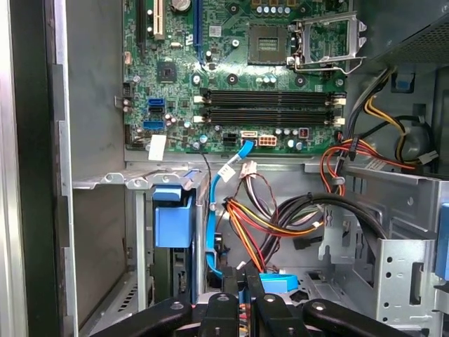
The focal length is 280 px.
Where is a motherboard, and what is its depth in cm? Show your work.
Position in the image: (211, 82)
Endpoints: (123, 76), (344, 78)
Apparent size = √((344 − 123)² + (78 − 76)²) = 221 px
Real size ≈ 24.6 cm
Depth = focal length × real size ÷ apparent size = 280 × 24.6 ÷ 221 = 31.2 cm
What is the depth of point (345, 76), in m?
0.316
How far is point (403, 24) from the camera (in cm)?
22.2
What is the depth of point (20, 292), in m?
0.165
